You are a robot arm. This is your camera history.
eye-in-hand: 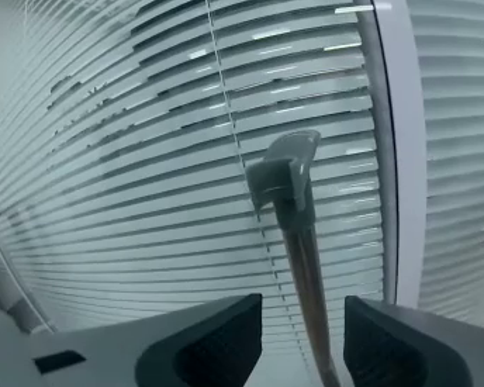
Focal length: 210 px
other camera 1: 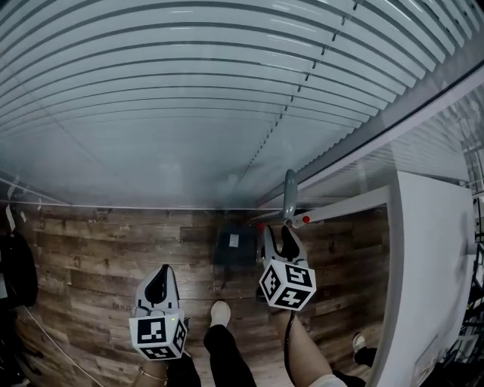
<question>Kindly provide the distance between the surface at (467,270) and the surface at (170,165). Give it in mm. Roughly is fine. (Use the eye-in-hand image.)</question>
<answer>about 435 millimeters</answer>
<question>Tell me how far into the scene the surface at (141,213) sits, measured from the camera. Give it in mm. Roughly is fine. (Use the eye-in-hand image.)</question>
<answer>about 298 millimeters</answer>
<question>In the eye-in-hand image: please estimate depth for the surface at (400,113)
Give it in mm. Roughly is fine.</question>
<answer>about 142 millimeters</answer>
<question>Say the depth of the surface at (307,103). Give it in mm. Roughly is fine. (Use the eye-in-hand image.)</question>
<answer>about 198 millimeters</answer>
